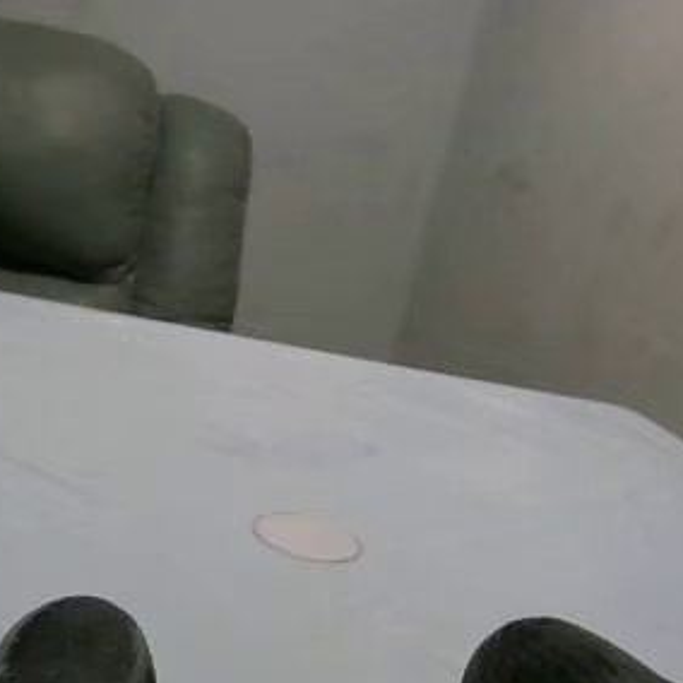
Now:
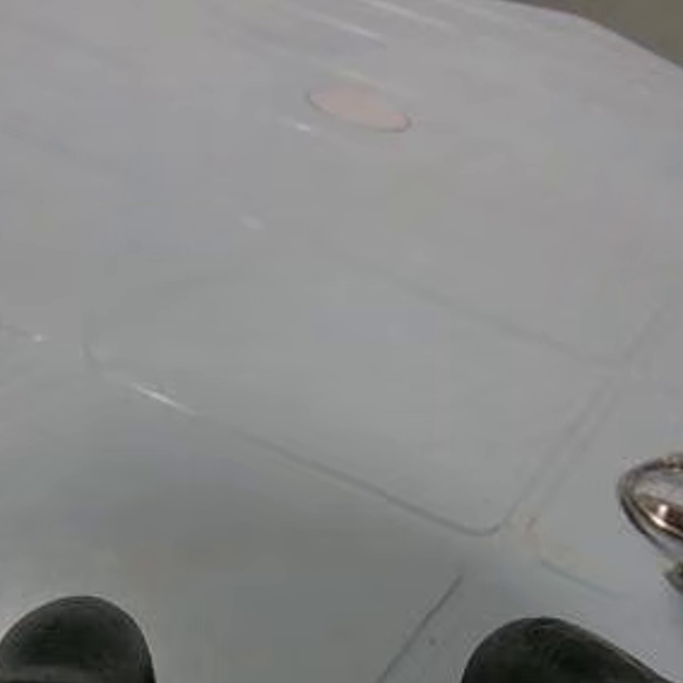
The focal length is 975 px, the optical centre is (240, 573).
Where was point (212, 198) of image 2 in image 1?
hidden
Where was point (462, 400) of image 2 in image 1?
out of view
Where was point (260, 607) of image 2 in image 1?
out of view
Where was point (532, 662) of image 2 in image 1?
on the gripper
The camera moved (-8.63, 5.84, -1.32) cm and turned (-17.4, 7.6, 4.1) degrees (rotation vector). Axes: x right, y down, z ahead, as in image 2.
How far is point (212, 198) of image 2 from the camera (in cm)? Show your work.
In image 1: hidden, so can't triangulate
Depth by eye ≈ 31.1 cm
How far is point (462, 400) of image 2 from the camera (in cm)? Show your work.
In image 1: out of view, so can't triangulate
Depth by eye ≈ 24.6 cm
